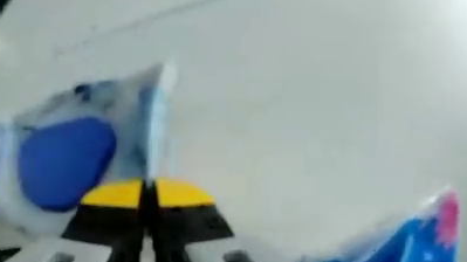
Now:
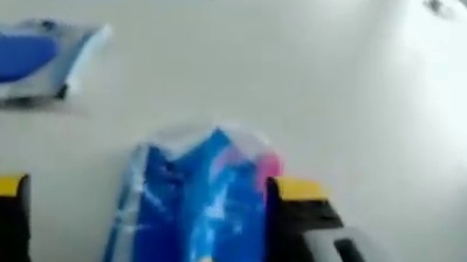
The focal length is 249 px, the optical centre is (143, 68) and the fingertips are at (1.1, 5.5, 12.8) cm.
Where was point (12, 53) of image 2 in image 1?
[58, 156]
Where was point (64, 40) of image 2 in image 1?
[117, 113]
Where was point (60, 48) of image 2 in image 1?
[116, 129]
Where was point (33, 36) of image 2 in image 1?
[72, 120]
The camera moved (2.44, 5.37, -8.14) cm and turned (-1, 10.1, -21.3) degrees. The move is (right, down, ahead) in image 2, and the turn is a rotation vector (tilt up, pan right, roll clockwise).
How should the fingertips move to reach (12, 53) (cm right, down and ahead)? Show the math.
Match in image 1: (58, 156)
Lens distortion: too large to triangulate
Depth by eye ≈ 25.5 cm
Right of the camera ≈ -14.9 cm
Down from the camera ≈ -1.7 cm
Offset = (right, down, depth) - fingertips = (-14.9, -1.7, 25.5) - (1.1, 5.5, 12.8) = (-16.0, -7.2, 12.7) cm
Between the fingers? no
